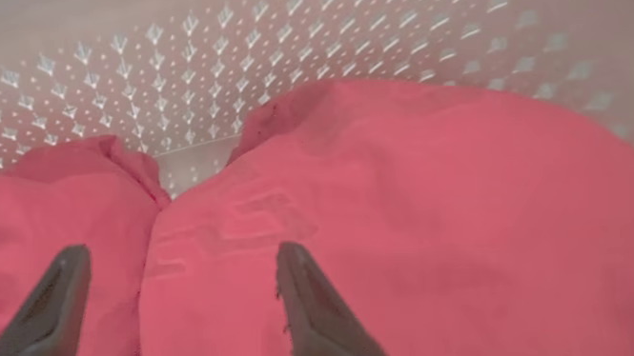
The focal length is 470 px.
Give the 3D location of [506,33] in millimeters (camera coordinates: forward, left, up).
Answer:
(201, -70, 55)

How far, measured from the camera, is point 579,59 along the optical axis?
194 millimetres

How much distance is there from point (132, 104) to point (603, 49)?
176 mm

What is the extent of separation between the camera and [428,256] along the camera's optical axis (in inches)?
6.03

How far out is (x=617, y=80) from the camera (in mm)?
188

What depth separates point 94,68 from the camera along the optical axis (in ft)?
0.537

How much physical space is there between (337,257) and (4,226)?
118mm

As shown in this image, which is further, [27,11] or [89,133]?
[89,133]

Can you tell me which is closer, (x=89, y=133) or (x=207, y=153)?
(x=89, y=133)

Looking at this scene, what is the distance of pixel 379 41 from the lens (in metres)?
0.208

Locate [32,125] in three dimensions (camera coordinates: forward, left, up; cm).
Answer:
(16.8, 11.3, 2.2)

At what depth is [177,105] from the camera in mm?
207

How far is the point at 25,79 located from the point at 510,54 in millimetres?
185

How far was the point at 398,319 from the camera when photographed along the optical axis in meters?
0.147

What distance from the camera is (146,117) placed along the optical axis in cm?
20.4

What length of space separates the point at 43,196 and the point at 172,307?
6.7cm

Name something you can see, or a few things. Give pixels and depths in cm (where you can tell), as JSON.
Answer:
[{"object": "clothing", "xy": [432, 234]}, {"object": "basket", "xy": [163, 14], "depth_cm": 16.0}]

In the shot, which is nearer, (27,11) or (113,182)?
(27,11)
